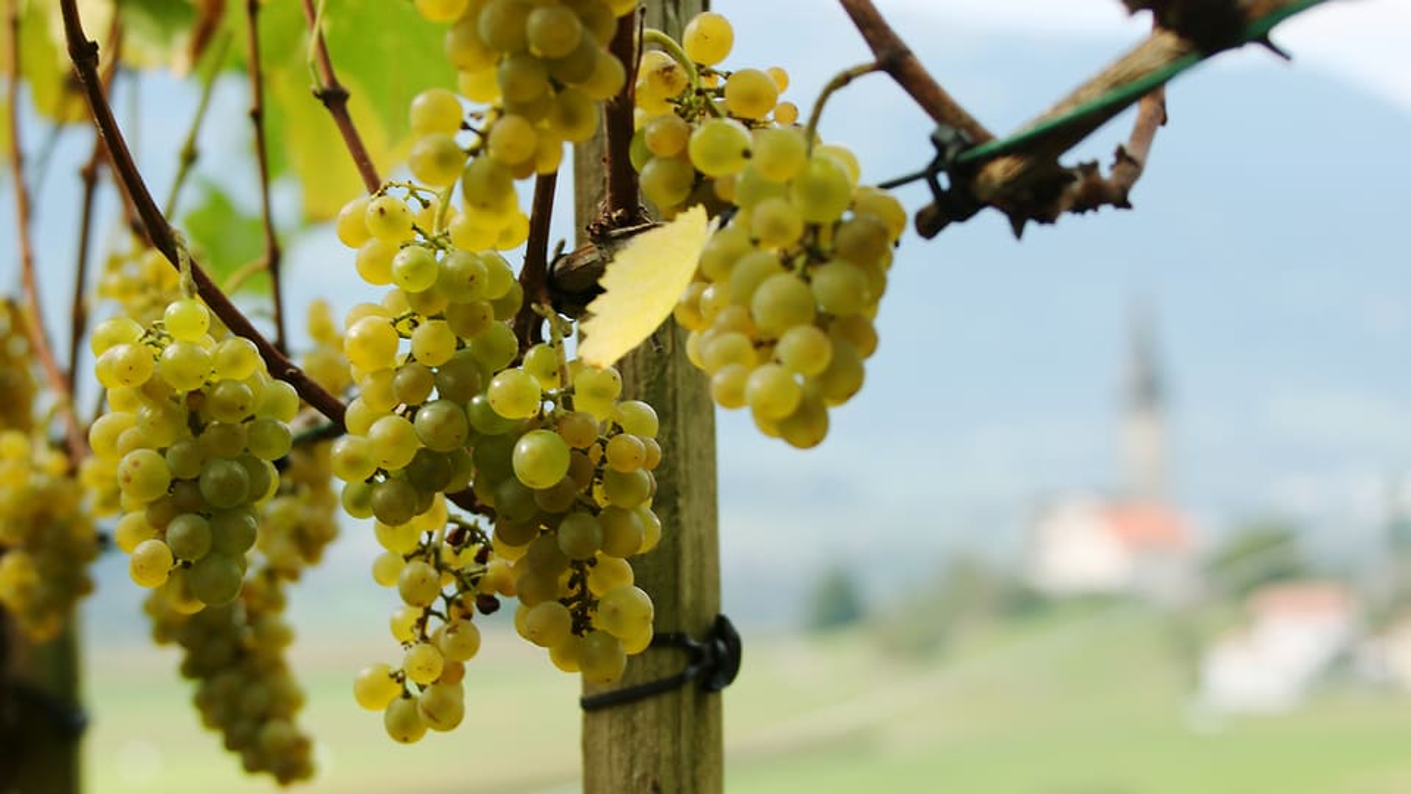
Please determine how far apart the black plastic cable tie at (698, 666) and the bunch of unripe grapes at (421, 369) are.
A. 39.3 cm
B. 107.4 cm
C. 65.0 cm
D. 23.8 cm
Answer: D
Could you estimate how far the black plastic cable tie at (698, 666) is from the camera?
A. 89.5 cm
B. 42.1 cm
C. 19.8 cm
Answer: A
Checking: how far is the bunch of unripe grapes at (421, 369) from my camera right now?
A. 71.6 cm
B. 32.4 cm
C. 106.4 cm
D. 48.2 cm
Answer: A
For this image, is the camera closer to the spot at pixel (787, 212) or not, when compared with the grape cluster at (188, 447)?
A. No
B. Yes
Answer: B
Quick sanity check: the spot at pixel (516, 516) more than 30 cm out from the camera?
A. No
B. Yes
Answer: B
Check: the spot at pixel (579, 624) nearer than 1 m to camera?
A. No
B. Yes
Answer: B
